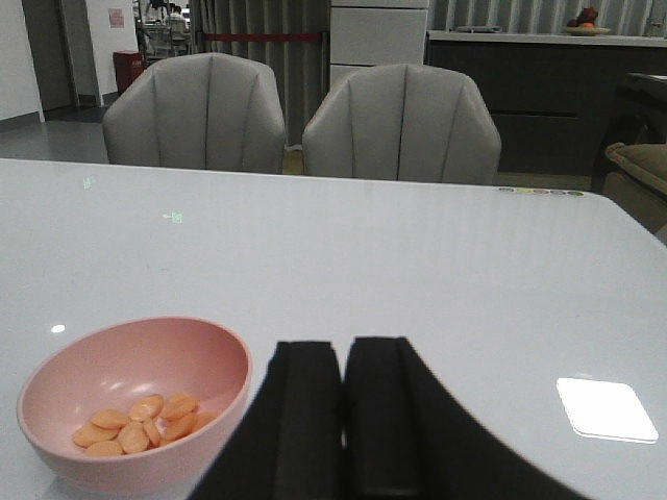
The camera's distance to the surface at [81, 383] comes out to 35.9 centimetres.
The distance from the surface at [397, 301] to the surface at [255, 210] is 31.0 centimetres.
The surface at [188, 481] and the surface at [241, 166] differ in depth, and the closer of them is the surface at [188, 481].
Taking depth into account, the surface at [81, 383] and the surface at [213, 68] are 121.1 centimetres apart.
